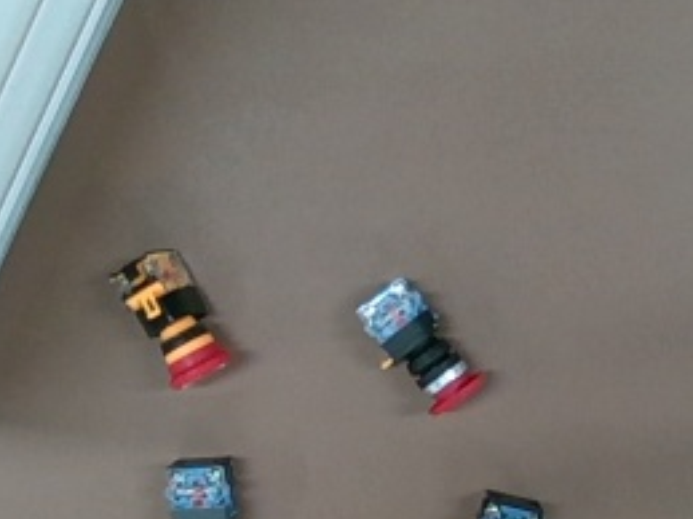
pixel (207, 514) camera distance: 0.592 metres
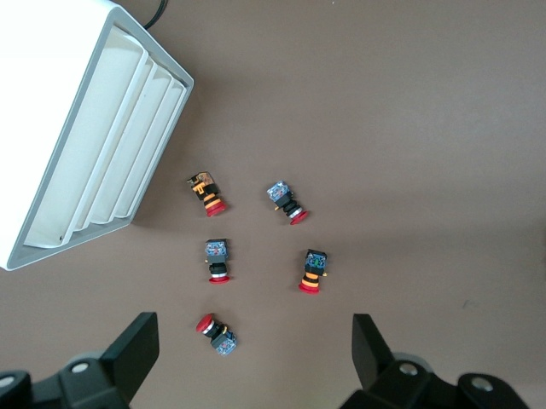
the red-capped push buttons located at (216, 332) camera distance: 0.623 metres
